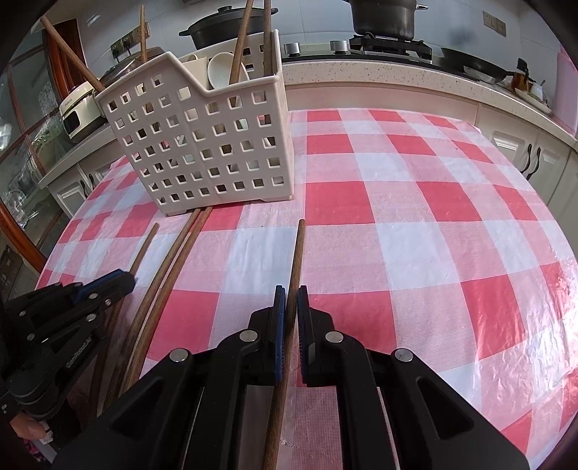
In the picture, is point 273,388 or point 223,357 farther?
point 273,388

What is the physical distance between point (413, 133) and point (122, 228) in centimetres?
41.8

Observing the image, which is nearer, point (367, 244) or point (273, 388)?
point (273, 388)

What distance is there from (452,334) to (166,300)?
199mm

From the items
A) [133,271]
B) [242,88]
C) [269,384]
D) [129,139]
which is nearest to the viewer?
[269,384]

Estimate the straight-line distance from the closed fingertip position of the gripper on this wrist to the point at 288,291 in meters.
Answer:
0.012

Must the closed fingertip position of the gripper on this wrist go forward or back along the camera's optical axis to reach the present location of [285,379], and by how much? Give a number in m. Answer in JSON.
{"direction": "back", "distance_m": 0.026}

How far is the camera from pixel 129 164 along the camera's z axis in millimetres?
370

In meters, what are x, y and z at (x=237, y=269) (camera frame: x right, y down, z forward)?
(-0.038, 0.022, 0.157)

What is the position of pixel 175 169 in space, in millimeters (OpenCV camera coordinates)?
(-98, -60, 167)

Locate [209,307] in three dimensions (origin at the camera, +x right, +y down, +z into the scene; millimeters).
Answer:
(-55, 46, 139)

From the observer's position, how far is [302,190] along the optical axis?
0.206 metres

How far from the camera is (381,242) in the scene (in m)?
0.154

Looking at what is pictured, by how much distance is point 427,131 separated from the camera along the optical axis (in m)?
0.276

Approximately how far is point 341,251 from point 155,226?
18.7 cm

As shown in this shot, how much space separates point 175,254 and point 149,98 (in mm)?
131

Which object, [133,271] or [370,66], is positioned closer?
[133,271]

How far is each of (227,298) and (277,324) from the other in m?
0.069

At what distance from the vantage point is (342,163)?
22.9 cm

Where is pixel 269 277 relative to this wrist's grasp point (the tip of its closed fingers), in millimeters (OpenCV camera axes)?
(-15, -11, 20)

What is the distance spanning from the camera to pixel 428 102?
0.314m

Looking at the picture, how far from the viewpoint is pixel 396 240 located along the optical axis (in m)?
0.154

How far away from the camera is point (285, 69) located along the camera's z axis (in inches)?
11.80

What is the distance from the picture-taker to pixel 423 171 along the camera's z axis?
0.206 meters

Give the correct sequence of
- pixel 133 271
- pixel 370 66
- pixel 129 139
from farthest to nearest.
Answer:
pixel 370 66, pixel 133 271, pixel 129 139

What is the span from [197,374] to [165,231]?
6.84 inches

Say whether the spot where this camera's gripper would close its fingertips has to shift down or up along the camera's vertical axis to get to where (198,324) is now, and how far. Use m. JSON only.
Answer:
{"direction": "down", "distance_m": 0.020}
